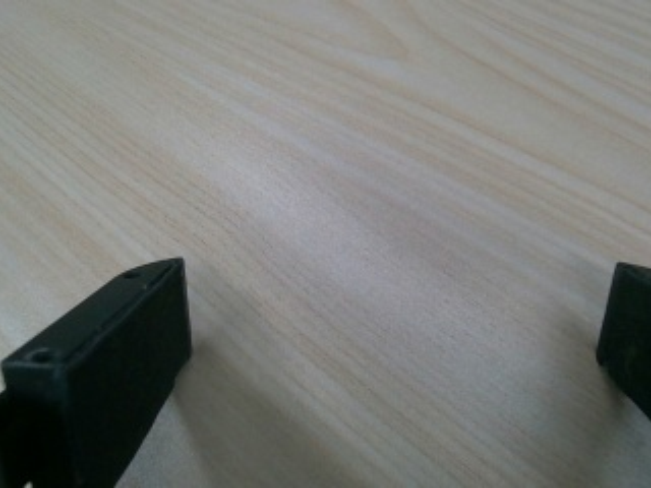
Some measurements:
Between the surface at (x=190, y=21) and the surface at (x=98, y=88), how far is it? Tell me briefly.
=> It comes to 1.5 inches.
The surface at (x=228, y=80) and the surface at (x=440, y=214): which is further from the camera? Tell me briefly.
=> The surface at (x=228, y=80) is the more distant one.
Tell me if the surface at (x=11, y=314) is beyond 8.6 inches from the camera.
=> no
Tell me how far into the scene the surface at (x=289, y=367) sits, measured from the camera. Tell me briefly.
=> Approximately 3.9 inches.
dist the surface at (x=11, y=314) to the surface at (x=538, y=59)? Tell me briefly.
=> Approximately 6.5 inches.
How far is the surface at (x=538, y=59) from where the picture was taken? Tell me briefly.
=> That's 5.5 inches.
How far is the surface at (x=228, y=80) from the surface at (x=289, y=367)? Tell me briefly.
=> Just about 3.6 inches.
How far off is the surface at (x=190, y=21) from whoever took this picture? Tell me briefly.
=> It's 6.0 inches away.
